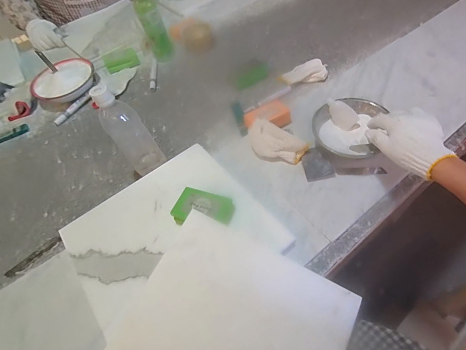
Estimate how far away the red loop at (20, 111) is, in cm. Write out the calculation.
Edge pixels: (8, 120), (28, 103)
Actual span ~ 6.9 cm
Span in the image = sqrt((28 - 8)**2 + (120 - 103)**2) = 26 px
Focal length ~ 280 px
Depth = focal length * actual span / span in the image = 280 * 6.9 / 26 = 74.3 cm
